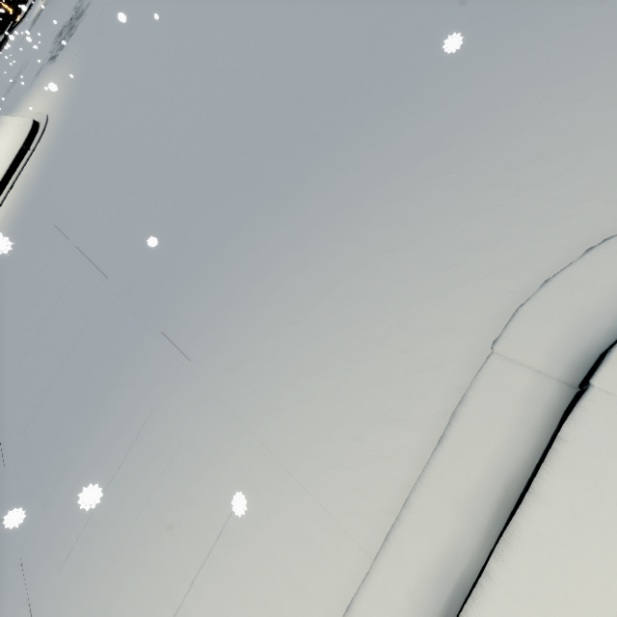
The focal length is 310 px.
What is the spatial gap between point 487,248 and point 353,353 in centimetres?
111

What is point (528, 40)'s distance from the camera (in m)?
2.26

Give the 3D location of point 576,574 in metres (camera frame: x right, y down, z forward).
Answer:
(1.00, 0.99, 1.15)

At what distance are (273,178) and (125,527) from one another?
3.64m

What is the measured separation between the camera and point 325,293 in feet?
8.15

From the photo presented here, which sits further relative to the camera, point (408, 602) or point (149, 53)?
point (149, 53)

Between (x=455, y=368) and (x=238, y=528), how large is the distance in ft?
6.17

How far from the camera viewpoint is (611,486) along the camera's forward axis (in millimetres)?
1176

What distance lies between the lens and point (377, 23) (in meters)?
3.22

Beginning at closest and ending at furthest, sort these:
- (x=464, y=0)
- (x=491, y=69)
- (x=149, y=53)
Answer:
(x=491, y=69)
(x=464, y=0)
(x=149, y=53)

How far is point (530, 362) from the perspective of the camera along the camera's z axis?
1597 millimetres

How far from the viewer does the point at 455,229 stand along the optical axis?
6.91ft

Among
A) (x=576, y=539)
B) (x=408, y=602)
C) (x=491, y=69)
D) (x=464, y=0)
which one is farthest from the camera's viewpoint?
(x=464, y=0)

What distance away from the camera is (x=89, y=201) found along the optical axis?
602 centimetres

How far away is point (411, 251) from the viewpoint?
7.30 feet

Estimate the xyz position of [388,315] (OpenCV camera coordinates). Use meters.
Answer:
(0.56, 0.05, 2.16)

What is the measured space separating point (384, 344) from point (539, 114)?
185cm

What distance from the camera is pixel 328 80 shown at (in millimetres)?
3338

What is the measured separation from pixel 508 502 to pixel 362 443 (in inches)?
31.2

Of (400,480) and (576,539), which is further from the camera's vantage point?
(400,480)

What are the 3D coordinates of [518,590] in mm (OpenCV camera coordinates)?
(822, 1106, 1210)

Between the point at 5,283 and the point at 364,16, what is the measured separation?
900 cm

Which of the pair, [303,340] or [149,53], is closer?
[303,340]
